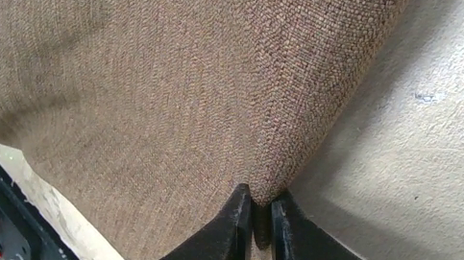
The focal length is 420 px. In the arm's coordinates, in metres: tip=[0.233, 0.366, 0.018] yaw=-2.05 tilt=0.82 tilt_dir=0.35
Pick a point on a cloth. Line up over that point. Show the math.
Cloth: at (146, 46)
Spot straight below the gripper: (265, 190)
Gap right in the image: about -0.054 m
Gap up in the image: about 0.047 m
Image right, in the arm's axes = (cos(yaw), sin(yaw)) = (cos(-2.05), sin(-2.05)) = (-0.461, -0.887)
Image up, in the arm's axes = (-sin(yaw), cos(yaw)) = (0.887, -0.461)
Move = gap right * image right + gap up * image up = -0.054 * (-0.461, -0.887) + 0.047 * (0.887, -0.461) = (0.067, 0.026) m
Goal = tip + move = (0.233, 0.366) + (0.067, 0.026) = (0.300, 0.392) m
Length of the move = sqrt(0.067^2 + 0.026^2) = 0.072 m
Lined up before moving (within 0.02 m)? 0.072 >= 0.02, so no
